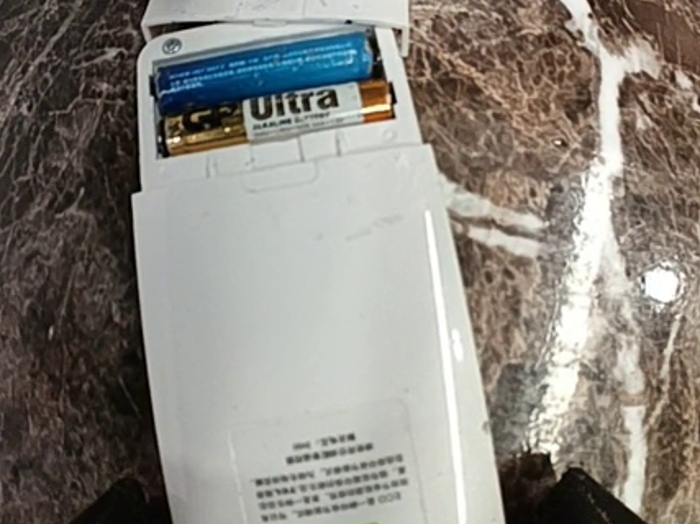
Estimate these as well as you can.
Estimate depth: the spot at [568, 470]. 4 in
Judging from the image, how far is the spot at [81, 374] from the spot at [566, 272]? 4 in
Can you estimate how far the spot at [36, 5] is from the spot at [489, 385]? 6 in
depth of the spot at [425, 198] 4 in
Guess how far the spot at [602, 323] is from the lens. 4 in
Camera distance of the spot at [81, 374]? 4 in
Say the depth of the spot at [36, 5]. 5 in
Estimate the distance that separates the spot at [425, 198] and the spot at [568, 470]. 2 in
